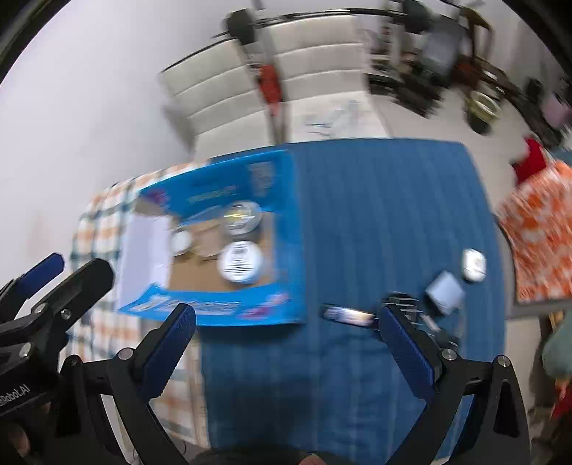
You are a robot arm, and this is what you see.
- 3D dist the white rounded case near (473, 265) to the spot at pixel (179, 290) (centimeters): 56.1
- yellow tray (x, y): not in view
